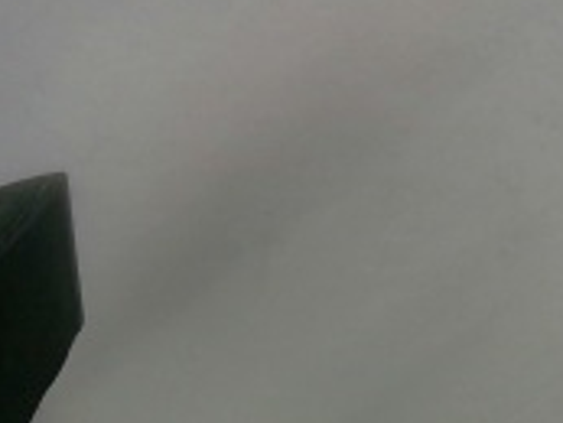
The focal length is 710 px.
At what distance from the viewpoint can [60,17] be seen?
17.0 cm

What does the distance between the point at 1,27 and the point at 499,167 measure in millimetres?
130

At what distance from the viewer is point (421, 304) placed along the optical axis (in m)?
0.191

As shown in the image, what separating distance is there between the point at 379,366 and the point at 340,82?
78mm

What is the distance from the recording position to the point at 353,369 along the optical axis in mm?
195

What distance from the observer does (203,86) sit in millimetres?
175

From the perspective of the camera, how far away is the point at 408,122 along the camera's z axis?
0.584ft

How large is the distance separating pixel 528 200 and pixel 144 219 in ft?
0.329

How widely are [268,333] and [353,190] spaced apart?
4.5 centimetres

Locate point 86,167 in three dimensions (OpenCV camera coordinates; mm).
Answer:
(-50, -11, 180)

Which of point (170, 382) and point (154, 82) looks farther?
point (170, 382)

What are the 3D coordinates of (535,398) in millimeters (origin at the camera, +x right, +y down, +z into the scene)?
(71, 52, 199)

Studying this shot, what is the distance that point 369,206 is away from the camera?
184 millimetres

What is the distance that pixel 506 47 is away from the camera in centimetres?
17.4

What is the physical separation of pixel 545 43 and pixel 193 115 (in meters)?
0.090

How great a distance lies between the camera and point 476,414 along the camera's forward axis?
200 millimetres

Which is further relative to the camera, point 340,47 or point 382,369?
point 382,369

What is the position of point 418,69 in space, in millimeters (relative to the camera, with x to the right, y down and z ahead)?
(34, -36, 175)

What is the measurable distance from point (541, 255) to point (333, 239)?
0.056 metres

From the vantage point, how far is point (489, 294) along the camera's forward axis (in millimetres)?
191
